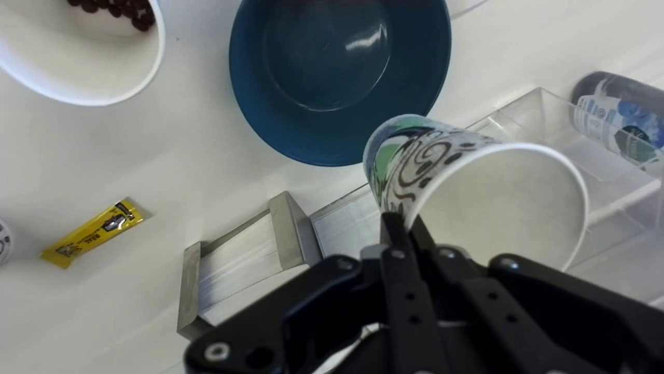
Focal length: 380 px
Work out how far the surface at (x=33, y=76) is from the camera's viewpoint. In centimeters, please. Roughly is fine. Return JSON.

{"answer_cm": 21}

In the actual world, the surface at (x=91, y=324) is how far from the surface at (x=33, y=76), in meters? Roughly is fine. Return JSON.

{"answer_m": 0.38}

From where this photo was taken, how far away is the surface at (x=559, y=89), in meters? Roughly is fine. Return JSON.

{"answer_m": 0.45}

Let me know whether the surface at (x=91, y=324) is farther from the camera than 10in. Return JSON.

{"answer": true}

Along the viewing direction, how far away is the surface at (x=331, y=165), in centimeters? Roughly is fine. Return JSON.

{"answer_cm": 35}

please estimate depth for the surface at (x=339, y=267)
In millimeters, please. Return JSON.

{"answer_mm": 117}

